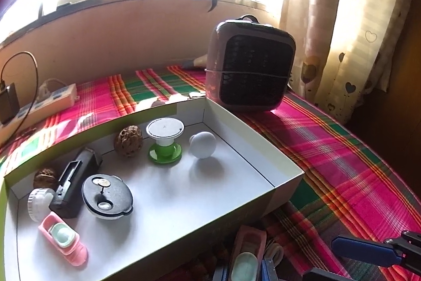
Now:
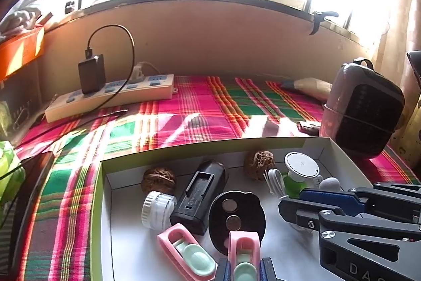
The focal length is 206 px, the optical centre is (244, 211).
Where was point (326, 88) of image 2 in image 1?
hidden
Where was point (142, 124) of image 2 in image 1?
[44, 137]
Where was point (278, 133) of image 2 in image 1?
hidden
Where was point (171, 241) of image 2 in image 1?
[46, 227]
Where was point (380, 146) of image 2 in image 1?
[275, 93]
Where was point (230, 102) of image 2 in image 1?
[124, 94]
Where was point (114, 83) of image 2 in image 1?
[26, 106]
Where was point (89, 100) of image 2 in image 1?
[6, 128]
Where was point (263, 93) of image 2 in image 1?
[160, 78]
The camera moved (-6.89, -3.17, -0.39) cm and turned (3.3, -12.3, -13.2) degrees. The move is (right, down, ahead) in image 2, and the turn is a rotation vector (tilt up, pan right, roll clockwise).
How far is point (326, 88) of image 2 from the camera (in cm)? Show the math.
Match in image 1: hidden, so can't triangulate
Estimated depth ≈ 37.0 cm
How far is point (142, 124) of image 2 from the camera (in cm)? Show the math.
Match in image 1: (44, 137)
Lens distortion: too large to triangulate
Estimated depth ≈ 22.8 cm
